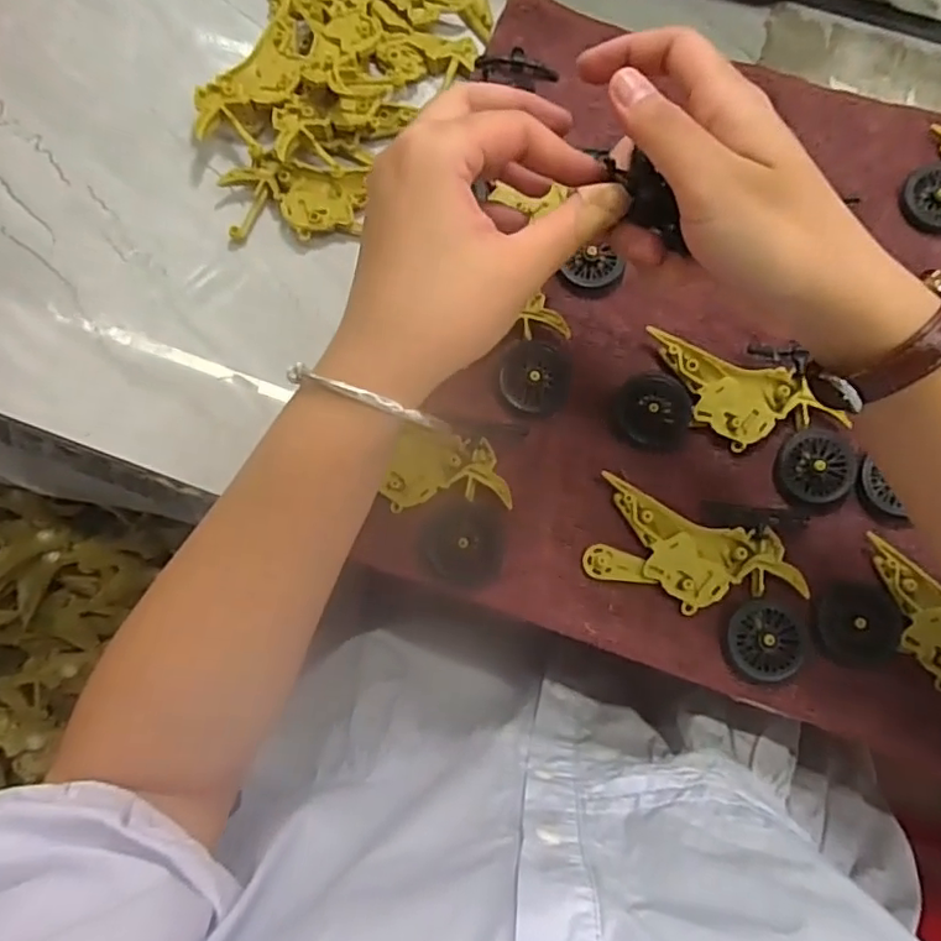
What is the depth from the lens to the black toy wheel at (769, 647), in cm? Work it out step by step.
Edge pixels: (764, 598), (764, 685)
Physical size across the line of sight ≈ 4.1 cm
Apparent size = 685 - 598 = 87 px
Focal length ≈ 700 px
Depth = focal length × physical size / apparent size = 700 × 4.1 / 87 = 33.0 cm
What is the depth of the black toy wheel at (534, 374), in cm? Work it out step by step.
Edge pixels: (536, 339), (536, 418)
Physical size across the line of sight ≈ 4.0 cm
Apparent size = 418 - 339 = 79 px
Depth = focal length × physical size / apparent size = 700 × 4.0 / 79 = 35.4 cm
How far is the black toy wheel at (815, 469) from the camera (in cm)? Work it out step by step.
Edge pixels: (772, 466), (858, 466)
Physical size across the line of sight ≈ 4.2 cm
Apparent size = 858 - 772 = 86 px
Depth = focal length × physical size / apparent size = 700 × 4.2 / 86 = 34.2 cm
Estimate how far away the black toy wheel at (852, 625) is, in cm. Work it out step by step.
Edge pixels: (813, 625), (902, 625)
Physical size across the line of sight ≈ 4.2 cm
Apparent size = 902 - 813 = 89 px
Depth = focal length × physical size / apparent size = 700 × 4.2 / 89 = 33.0 cm
